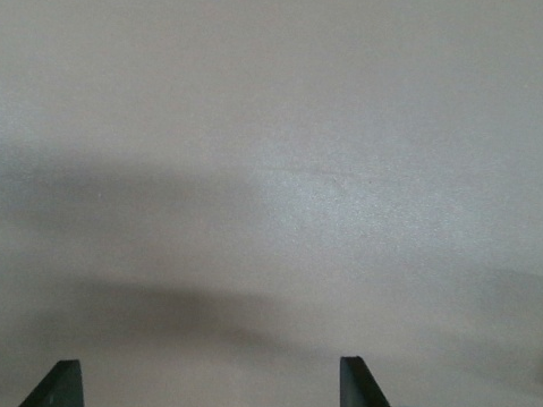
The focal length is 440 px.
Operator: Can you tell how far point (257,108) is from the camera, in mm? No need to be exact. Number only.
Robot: 237
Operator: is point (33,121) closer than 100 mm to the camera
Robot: No
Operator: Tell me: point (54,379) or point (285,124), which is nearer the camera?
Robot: point (54,379)
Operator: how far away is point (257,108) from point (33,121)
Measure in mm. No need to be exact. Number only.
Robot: 120
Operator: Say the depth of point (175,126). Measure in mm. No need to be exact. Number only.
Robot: 233
